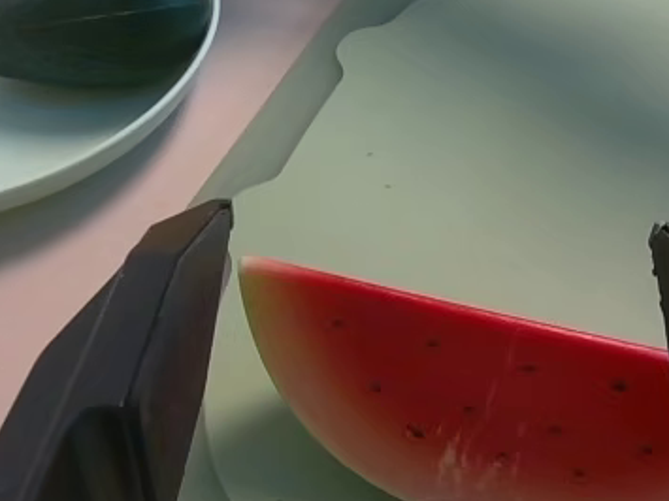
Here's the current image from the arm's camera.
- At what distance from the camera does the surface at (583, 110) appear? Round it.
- Maybe 28 cm.
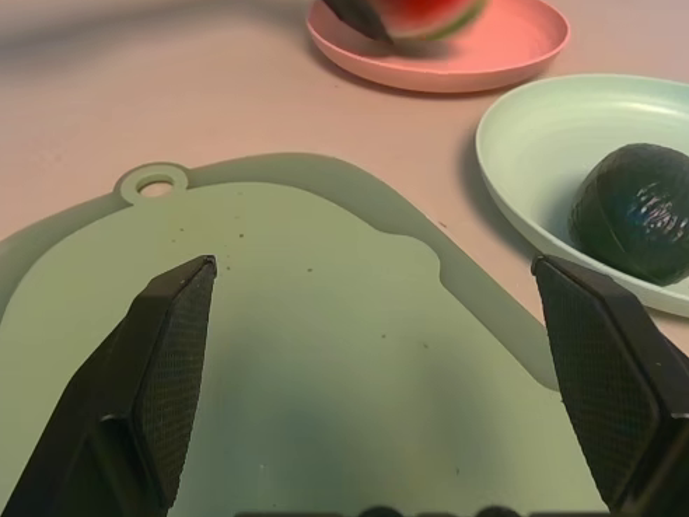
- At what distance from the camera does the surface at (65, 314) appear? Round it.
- Maybe 21 cm.
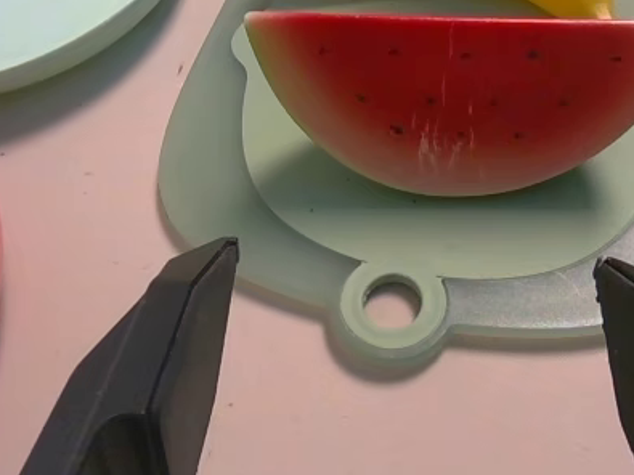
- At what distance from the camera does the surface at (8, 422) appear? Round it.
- Maybe 22 cm.
